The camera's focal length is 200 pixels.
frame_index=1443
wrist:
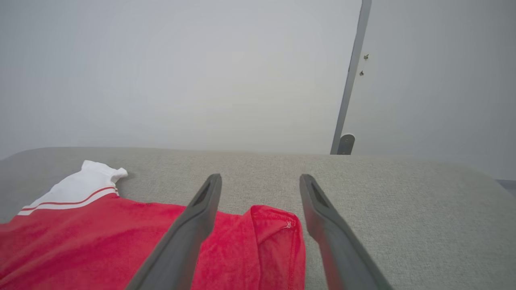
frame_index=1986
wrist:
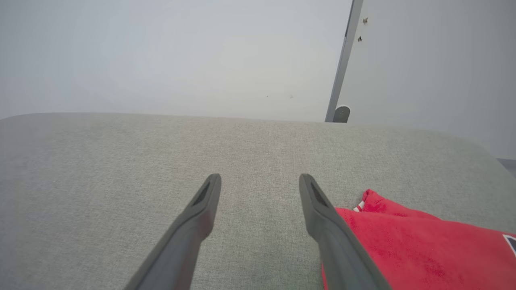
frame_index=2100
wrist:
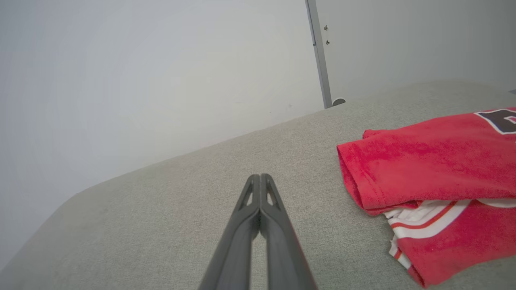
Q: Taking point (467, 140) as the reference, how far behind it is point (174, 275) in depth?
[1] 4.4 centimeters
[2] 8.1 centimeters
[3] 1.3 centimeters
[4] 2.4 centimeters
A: 1
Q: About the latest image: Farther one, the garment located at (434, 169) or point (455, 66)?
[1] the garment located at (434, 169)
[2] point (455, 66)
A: 2
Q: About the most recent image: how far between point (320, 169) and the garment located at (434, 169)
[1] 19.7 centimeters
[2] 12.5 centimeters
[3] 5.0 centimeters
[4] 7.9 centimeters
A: 2
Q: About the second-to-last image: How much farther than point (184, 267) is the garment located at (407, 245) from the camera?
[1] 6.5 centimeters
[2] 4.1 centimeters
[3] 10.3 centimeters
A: 3
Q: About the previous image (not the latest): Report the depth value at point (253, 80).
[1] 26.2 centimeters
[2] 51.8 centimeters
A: 2
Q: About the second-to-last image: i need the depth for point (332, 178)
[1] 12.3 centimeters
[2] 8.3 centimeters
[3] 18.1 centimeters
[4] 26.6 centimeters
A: 4
